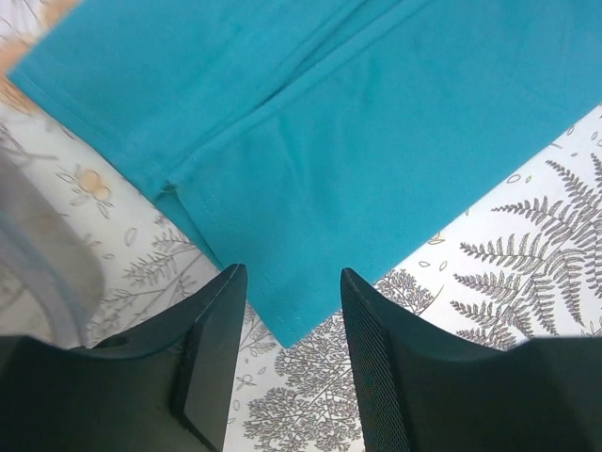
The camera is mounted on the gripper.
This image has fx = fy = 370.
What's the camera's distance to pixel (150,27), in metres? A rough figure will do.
0.20 meters

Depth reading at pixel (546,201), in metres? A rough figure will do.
0.22 meters

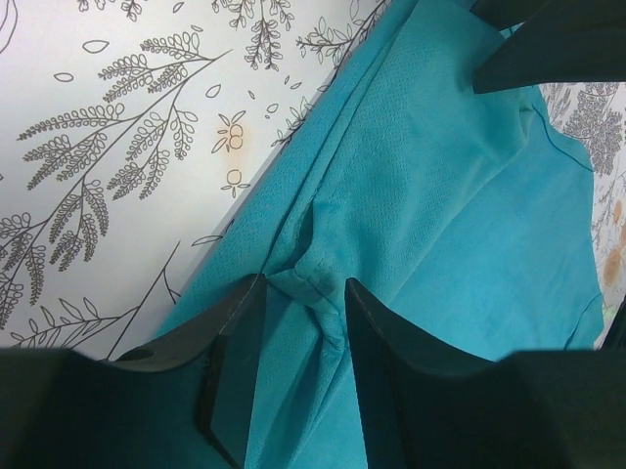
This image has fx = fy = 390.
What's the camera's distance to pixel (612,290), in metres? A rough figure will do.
0.39 meters

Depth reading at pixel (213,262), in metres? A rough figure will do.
0.14 meters

